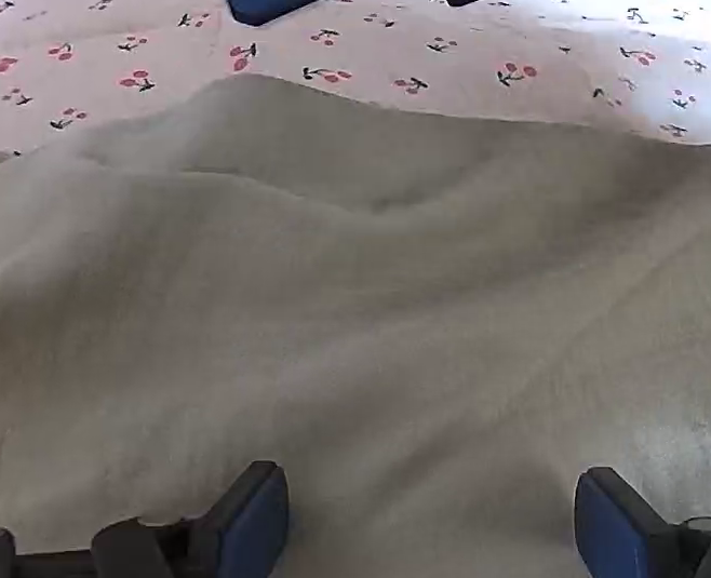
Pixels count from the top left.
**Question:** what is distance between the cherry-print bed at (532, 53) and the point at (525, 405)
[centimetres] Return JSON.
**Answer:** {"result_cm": 20.3}

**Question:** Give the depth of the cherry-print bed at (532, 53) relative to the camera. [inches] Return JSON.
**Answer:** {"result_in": 12.7}

